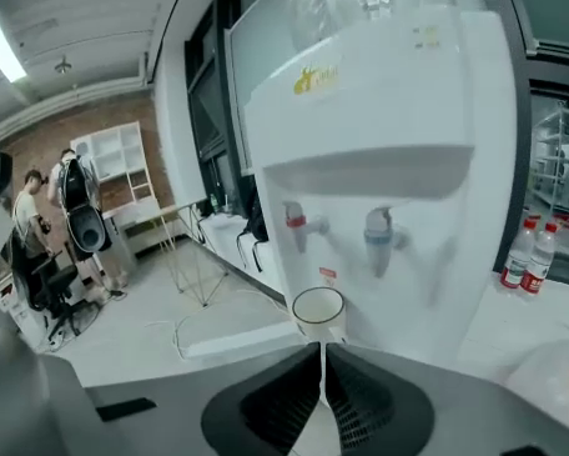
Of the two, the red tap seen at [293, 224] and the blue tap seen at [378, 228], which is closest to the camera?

the blue tap

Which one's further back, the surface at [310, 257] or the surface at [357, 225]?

the surface at [310, 257]

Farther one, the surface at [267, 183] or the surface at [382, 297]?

the surface at [267, 183]

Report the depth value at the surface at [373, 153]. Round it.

0.15m

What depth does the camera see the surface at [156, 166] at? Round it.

3.10m

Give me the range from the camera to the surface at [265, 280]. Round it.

1.27m

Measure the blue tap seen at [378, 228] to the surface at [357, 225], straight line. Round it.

0.07m

